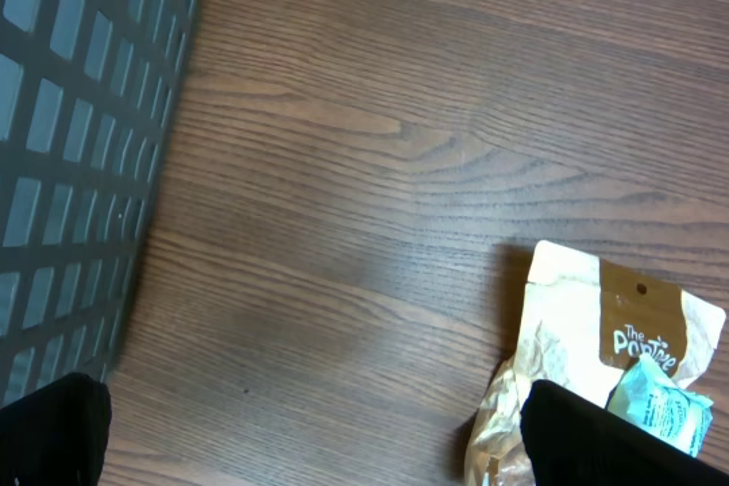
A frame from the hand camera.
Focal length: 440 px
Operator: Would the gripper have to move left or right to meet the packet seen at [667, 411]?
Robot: Right, I think.
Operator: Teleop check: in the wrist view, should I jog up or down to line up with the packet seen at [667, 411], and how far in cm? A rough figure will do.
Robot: Target offset 11 cm down.
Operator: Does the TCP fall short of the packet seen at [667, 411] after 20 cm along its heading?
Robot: No
